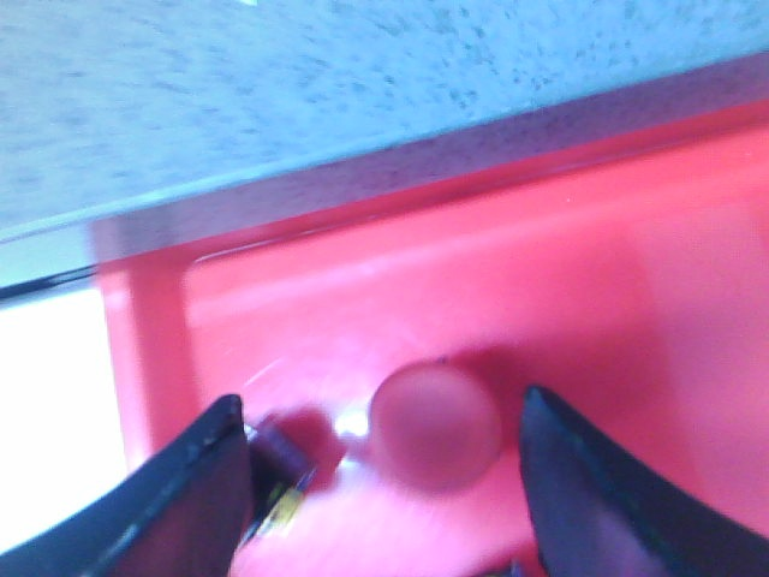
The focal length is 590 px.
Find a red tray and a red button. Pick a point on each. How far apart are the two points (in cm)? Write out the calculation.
Red tray: pixel (577, 266), depth ≈ 23.7 cm
Red button: pixel (433, 423), depth ≈ 16.2 cm
Offset in the image plane ≈ 7.8 cm
Depth offset = 23.7 - 16.2 = 7.5 cm
Distance = √(offset in the image plane² + depth offset²) = √(7.8² + 7.5²) = 10.8 cm
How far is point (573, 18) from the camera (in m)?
0.154
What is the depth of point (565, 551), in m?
0.092
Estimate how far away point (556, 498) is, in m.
0.095
